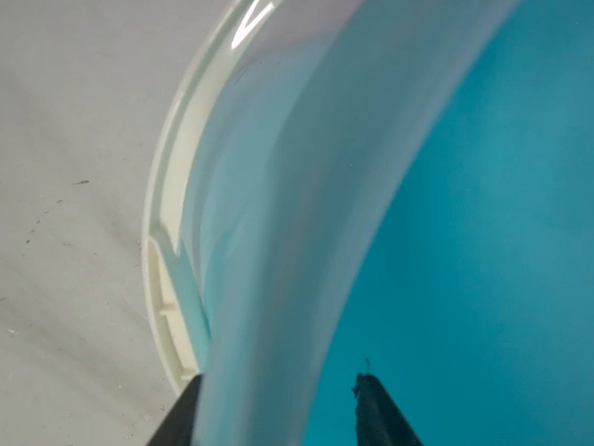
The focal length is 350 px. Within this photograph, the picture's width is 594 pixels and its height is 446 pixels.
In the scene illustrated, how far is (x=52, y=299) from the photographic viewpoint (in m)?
0.202

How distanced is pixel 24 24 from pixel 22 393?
0.628 feet

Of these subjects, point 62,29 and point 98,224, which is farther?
point 98,224

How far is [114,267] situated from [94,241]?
0.019m

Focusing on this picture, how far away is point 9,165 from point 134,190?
0.059 metres

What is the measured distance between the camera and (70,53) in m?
0.171

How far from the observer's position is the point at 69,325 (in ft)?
0.691

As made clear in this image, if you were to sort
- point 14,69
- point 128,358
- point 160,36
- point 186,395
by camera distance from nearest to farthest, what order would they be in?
point 186,395
point 14,69
point 160,36
point 128,358

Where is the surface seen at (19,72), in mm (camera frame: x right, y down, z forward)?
(-136, -69, 164)

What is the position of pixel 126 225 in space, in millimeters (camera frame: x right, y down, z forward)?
(-102, 1, 209)

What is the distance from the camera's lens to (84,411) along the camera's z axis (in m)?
0.231

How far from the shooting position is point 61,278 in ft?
0.659

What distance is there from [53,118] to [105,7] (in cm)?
6.0

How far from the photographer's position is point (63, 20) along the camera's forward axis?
165 mm

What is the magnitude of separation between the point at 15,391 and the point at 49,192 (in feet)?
0.372

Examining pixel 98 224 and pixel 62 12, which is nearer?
pixel 62 12

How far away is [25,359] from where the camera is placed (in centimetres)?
20.5

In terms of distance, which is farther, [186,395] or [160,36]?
[160,36]

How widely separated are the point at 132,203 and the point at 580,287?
235 millimetres

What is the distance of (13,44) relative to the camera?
6.27 inches

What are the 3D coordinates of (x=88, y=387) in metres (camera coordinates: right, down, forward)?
(-0.132, 0.097, 0.228)

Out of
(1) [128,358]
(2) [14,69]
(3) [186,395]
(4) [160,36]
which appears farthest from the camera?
(1) [128,358]

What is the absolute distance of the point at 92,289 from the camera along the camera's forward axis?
211 mm
